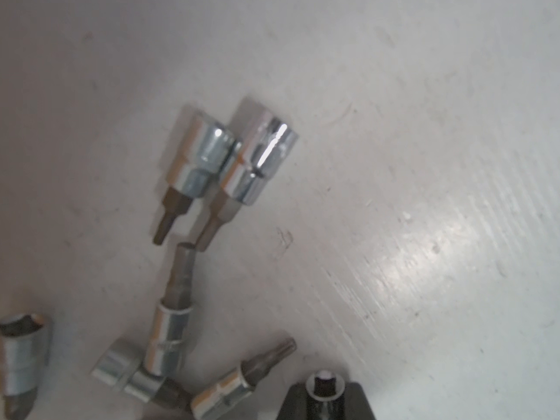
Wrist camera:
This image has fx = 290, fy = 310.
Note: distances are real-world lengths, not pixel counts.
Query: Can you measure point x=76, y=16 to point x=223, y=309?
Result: 78 millimetres
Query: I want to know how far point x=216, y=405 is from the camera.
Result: 87 millimetres
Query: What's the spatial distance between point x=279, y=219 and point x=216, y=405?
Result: 56 millimetres
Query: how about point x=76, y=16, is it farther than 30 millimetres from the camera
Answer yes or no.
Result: yes
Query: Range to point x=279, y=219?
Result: 82 millimetres
